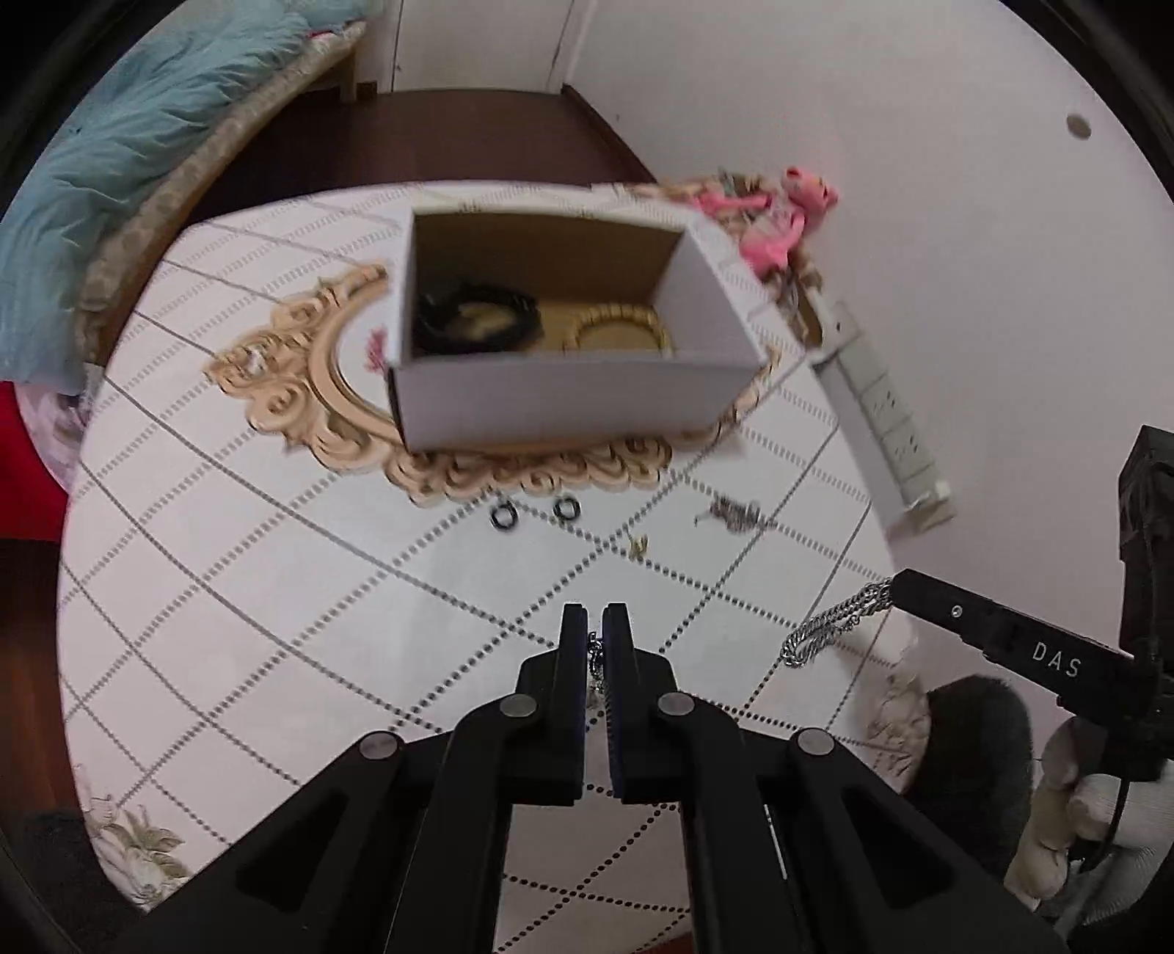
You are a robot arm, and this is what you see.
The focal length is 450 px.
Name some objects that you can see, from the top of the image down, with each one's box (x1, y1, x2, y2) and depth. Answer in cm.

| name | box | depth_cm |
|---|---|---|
| pink plush toy | [740, 167, 839, 278] | 64.6 |
| white cardboard box | [381, 200, 767, 451] | 27.1 |
| black bracelet | [413, 284, 541, 355] | 22.2 |
| white power strip | [801, 286, 955, 533] | 54.9 |
| gold bracelet | [563, 304, 672, 354] | 29.2 |
| silver chain | [694, 495, 777, 534] | 25.5 |

